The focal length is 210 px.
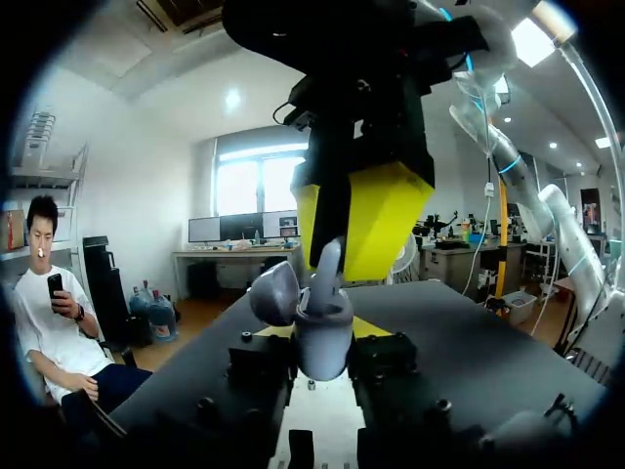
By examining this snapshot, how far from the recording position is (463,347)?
0.258m

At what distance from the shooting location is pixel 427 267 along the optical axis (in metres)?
1.617

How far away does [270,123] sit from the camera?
2.621m

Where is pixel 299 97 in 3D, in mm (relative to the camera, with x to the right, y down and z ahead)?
(-13, -84, 101)

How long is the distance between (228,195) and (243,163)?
56.4cm

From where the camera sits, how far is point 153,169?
1850mm

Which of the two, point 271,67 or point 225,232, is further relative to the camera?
point 225,232

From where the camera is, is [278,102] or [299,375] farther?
[278,102]

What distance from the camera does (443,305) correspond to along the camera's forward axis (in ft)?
1.471

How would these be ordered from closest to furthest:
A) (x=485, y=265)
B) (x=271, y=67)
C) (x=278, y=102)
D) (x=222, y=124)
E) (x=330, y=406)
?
(x=330, y=406), (x=485, y=265), (x=271, y=67), (x=278, y=102), (x=222, y=124)

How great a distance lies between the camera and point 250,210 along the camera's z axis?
2954 millimetres

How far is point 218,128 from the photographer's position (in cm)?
247.1

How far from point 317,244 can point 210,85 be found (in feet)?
8.273

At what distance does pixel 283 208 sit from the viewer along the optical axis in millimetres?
2941

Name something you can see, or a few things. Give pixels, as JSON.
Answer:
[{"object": "pale earbud case", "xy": [325, 347]}]

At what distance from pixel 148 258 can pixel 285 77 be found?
2590 mm

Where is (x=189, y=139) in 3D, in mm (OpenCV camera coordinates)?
(-2098, -1588, 2497)

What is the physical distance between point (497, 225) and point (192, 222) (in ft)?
14.794
